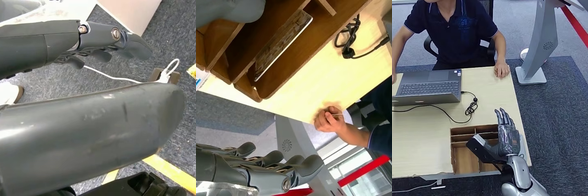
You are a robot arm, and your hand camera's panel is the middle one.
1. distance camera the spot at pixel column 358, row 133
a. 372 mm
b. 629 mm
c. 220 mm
b
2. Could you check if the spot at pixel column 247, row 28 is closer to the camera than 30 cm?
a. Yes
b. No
a
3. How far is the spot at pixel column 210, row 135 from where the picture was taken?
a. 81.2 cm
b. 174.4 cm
b
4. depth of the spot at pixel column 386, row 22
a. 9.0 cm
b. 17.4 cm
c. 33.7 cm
c
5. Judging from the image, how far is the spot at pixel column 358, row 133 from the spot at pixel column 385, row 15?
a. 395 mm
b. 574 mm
a
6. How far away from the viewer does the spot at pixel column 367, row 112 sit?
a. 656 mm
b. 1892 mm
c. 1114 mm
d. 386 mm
c
